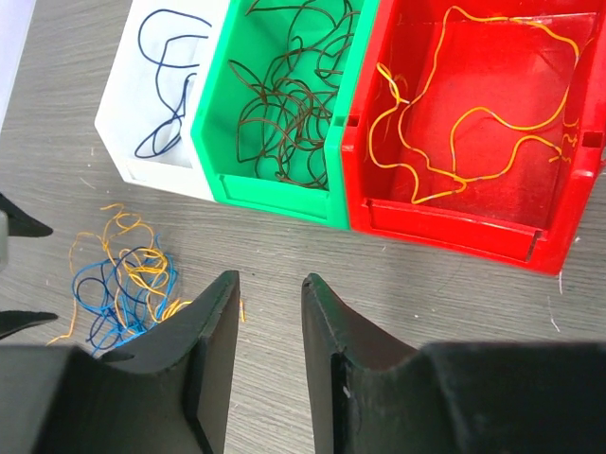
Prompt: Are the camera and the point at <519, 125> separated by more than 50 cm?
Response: nope

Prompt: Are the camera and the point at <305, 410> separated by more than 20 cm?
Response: yep

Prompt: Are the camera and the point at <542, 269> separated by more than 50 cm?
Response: nope

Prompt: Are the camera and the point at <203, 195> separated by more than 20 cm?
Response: yep

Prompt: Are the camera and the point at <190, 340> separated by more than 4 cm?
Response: yep

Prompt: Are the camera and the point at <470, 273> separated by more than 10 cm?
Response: yep

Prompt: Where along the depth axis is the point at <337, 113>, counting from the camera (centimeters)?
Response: 24.6 cm

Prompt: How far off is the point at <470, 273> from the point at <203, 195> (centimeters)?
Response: 21.3 cm

